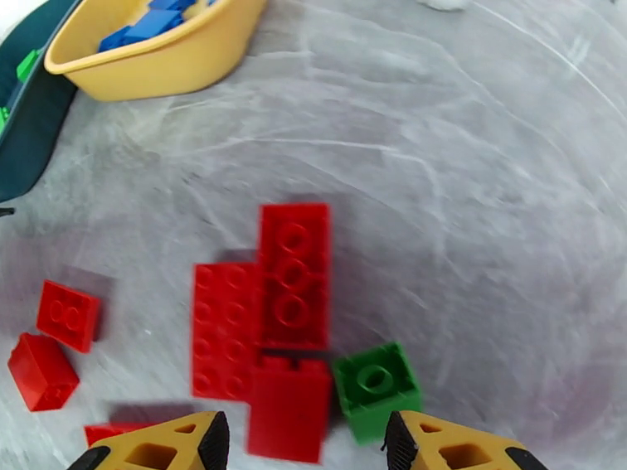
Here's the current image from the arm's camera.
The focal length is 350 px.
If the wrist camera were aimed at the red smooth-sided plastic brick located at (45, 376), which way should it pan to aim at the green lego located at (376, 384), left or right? right
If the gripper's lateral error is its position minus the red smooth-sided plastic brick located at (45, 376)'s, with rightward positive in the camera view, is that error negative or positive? positive
